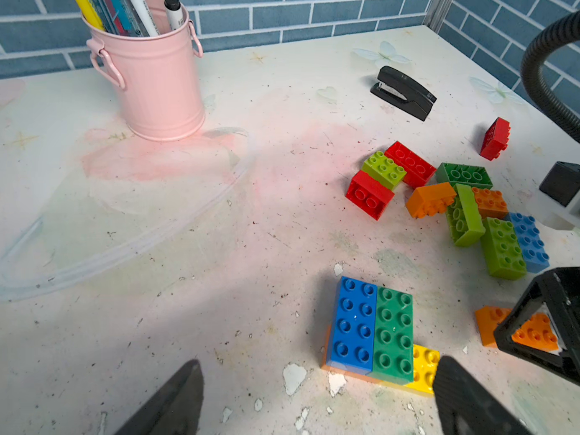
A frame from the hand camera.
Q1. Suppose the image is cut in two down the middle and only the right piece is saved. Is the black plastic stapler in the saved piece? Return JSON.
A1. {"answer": "yes"}

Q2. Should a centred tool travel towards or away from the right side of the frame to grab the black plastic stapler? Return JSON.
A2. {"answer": "towards"}

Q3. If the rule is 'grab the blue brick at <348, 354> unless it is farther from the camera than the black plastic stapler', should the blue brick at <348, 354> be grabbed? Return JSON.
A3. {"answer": "yes"}

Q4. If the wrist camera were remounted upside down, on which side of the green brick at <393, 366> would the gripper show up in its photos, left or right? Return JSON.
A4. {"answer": "right"}

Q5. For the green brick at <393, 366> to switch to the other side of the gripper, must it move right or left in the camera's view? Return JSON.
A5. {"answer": "left"}

